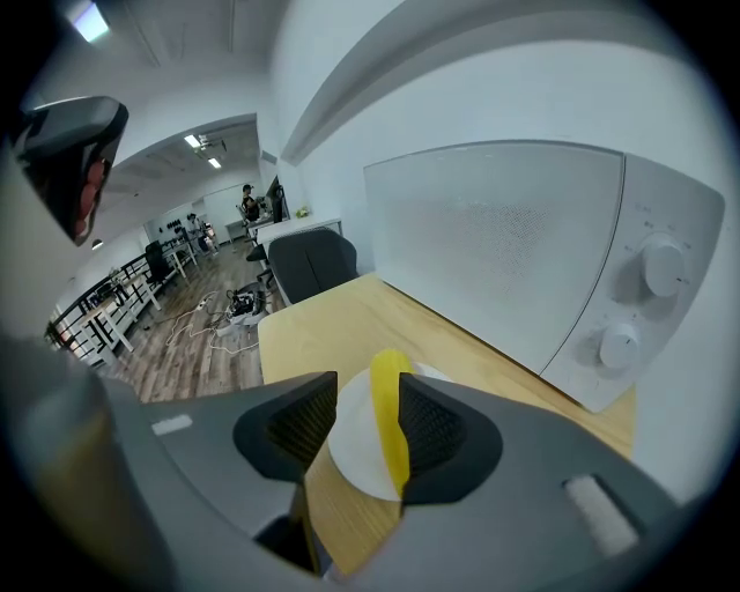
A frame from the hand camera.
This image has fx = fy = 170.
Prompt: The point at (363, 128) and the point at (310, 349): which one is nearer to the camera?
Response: The point at (310, 349) is closer.

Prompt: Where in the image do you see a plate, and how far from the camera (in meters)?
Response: (350, 450), 0.135 meters

